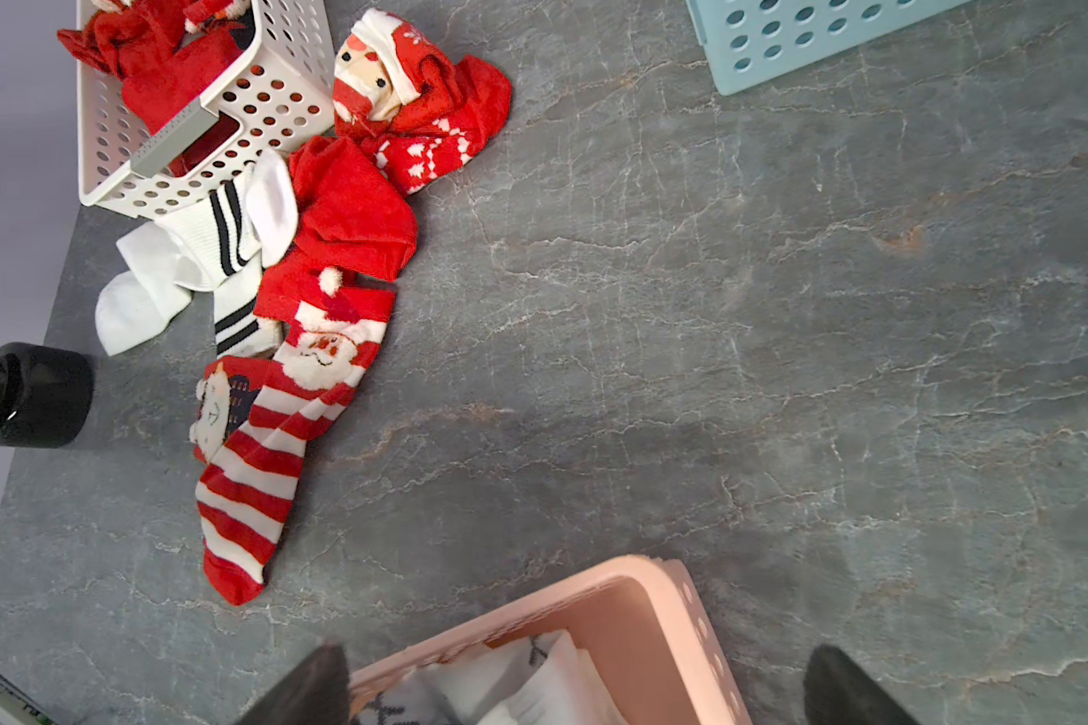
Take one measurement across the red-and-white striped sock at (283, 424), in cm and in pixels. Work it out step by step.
Actual size ≈ 22.8 cm
Opposite edges: (223, 597), (337, 274)
Size in the image = √((337 − 223)² + (597 − 274)²) = 343 px
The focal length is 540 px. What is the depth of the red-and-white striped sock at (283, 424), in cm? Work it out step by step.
Distance = focal length × actual size / size in the image = 540 × 22.8 / 343 = 35.9 cm
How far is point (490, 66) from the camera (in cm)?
36.3
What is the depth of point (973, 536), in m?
0.223
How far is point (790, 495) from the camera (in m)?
0.253
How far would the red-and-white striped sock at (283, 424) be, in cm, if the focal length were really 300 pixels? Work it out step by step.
Distance = focal length × actual size / size in the image = 300 × 22.8 / 343 = 19.9 cm
